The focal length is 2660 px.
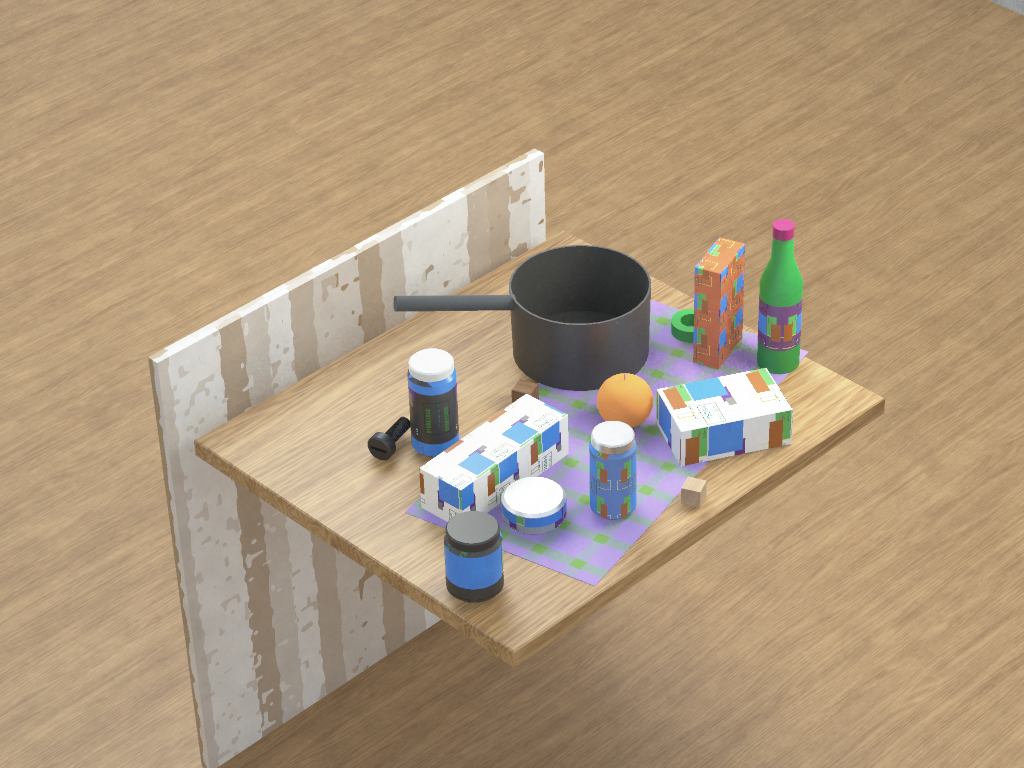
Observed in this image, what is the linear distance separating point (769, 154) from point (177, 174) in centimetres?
122.0

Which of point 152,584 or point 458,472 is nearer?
point 458,472

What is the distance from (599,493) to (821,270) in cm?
177.3

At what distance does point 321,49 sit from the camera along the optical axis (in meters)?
5.894

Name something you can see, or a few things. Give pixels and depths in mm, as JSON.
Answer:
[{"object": "jar", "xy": [612, 470], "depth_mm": 3443}]

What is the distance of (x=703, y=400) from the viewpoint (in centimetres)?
360.5

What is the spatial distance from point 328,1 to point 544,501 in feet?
9.279

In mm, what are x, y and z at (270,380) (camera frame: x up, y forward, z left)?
(5, 3803, 345)

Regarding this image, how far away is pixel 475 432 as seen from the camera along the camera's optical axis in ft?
11.638

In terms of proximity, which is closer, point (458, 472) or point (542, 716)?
point (458, 472)

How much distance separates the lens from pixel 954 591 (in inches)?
172.19

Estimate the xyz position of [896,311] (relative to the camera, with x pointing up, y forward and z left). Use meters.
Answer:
(0.137, 5.023, -0.725)

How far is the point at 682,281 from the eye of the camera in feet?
16.806

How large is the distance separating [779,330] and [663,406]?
0.715ft

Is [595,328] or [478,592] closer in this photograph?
[478,592]

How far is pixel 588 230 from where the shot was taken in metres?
5.276

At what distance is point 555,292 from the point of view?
151.78 inches

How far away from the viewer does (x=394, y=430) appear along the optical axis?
3623mm
